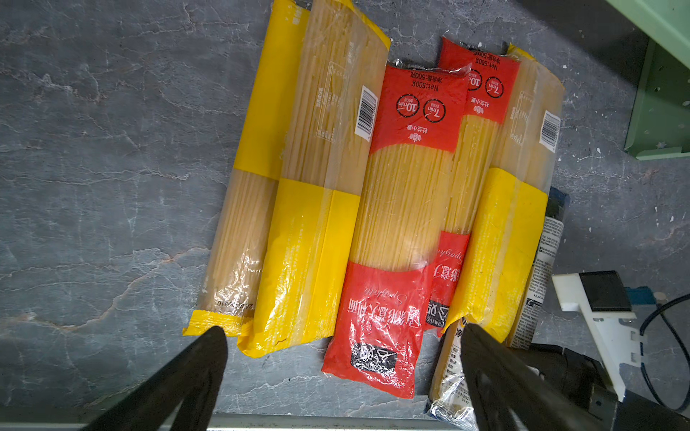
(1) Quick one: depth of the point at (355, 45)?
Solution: about 192 millimeters
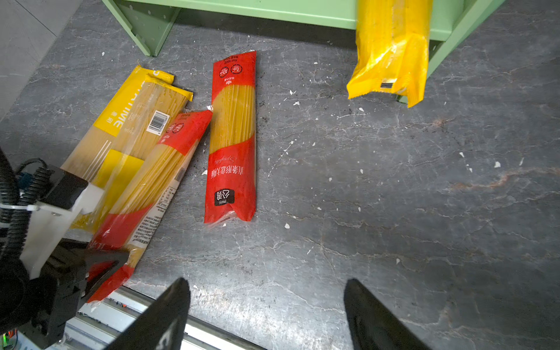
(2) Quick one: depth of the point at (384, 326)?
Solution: about 67 millimeters
